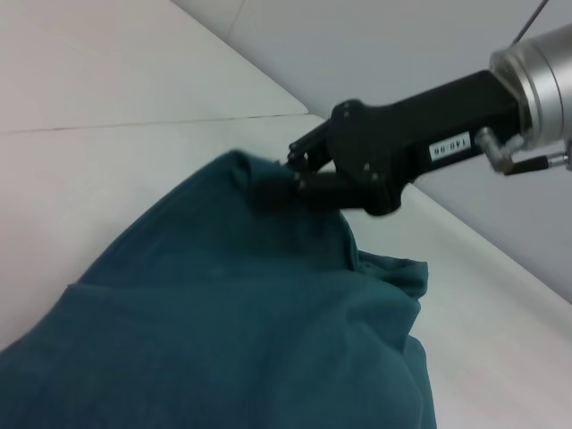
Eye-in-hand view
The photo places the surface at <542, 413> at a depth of 445 mm.
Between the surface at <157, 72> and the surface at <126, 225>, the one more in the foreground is the surface at <126, 225>.
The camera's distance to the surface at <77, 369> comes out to 260 mm.
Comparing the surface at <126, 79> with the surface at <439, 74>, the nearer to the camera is the surface at <126, 79>.
